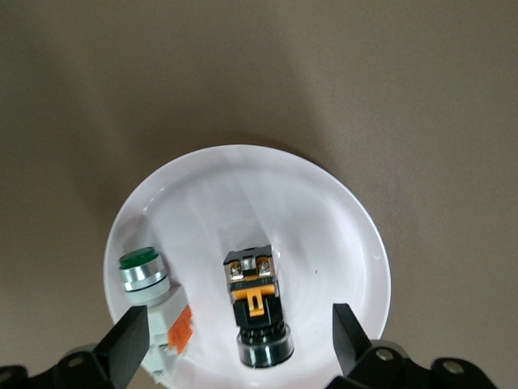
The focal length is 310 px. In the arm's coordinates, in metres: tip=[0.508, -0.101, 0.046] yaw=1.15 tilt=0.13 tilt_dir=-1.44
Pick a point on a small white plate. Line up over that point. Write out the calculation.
Small white plate: pixel (324, 211)
Going straight down, the gripper lands at: (245, 293)
Error right in the picture ≈ 0.048 m
Error up in the picture ≈ 0.042 m
Picture right, in the arm's axes = (cos(yaw), sin(yaw)) = (cos(1.15), sin(1.15)) = (0.408, 0.913)
Picture up, in the arm's axes = (-sin(yaw), cos(yaw)) = (-0.913, 0.408)
Move = error right × picture right + error up × picture up = 0.048 × (0.408, 0.913) + 0.042 × (-0.913, 0.408) = (-0.019, 0.061) m
New position = tip + move = (0.508, -0.101) + (-0.019, 0.061) = (0.489, -0.040) m
Distance to move = √((-0.019)² + 0.061²) = 0.064 m
Lined up before the move (within 0.02 m)? 0.064 ≥ 0.02, so no
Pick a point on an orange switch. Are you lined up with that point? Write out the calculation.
Orange switch: pixel (254, 304)
Going straight down, the gripper lands at: (245, 293)
Error right in the picture ≈ 0.005 m
Error up in the picture ≈ -0.006 m
Picture right, in the arm's axes = (cos(yaw), sin(yaw)) = (cos(1.15), sin(1.15)) = (0.408, 0.913)
Picture up, in the arm's axes = (-sin(yaw), cos(yaw)) = (-0.913, 0.408)
Move = error right × picture right + error up × picture up = 0.005 × (0.408, 0.913) + (-0.006) × (-0.913, 0.408) = (0.008, 0.002) m
New position = tip + move = (0.508, -0.101) + (0.008, 0.002) = (0.516, -0.099) m
Distance to move = √(0.008² + 0.002²) = 0.008 m
Lined up (within 0.02 m)? 0.008 < 0.02, so yes
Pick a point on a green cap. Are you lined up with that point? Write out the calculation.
Green cap: pixel (138, 258)
Going straight down, the gripper lands at: (245, 293)
Error right in the picture ≈ -0.069 m
Error up in the picture ≈ 0.015 m
Picture right, in the arm's axes = (cos(yaw), sin(yaw)) = (cos(1.15), sin(1.15)) = (0.408, 0.913)
Picture up, in the arm's axes = (-sin(yaw), cos(yaw)) = (-0.913, 0.408)
Move = error right × picture right + error up × picture up = -0.069 × (0.408, 0.913) + 0.015 × (-0.913, 0.408) = (-0.042, -0.057) m
New position = tip + move = (0.508, -0.101) + (-0.042, -0.057) = (0.466, -0.158) m
Distance to move = √((-0.042)² + (-0.057)²) = 0.071 m
Lined up (within 0.02 m)? 0.071 ≥ 0.02, so no
